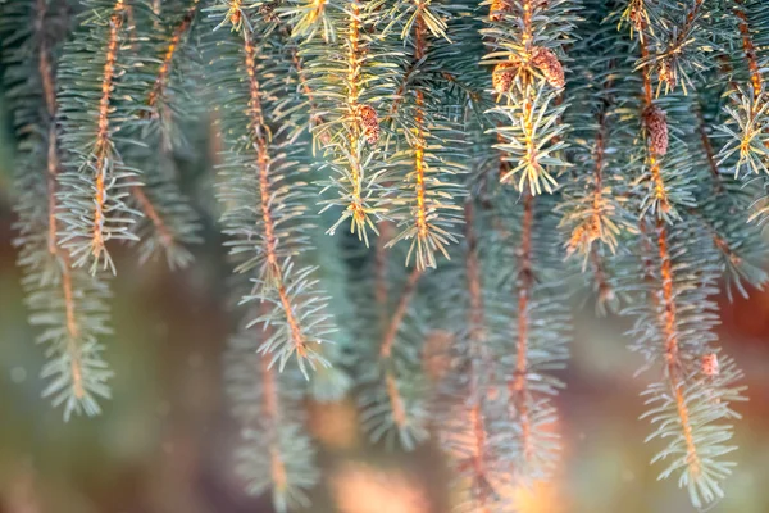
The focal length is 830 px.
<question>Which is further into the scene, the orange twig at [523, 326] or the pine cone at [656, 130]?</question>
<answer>Depth comparison of the orange twig at [523, 326] and the pine cone at [656, 130]: the farther is the orange twig.</answer>
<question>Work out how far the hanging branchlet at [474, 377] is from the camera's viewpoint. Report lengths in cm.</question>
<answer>The depth of the hanging branchlet at [474, 377] is 59.0 cm.</answer>
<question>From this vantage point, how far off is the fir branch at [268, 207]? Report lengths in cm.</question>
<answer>The estimated depth of the fir branch at [268, 207] from the camera is 47.4 cm.</answer>
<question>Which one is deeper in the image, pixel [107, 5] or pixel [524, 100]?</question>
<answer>In this photo, of pixel [524, 100] and pixel [107, 5], the more distant one is pixel [107, 5].</answer>
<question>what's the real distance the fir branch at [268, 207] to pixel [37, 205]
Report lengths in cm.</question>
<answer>The distance from the fir branch at [268, 207] to pixel [37, 205] is 18.0 cm.</answer>
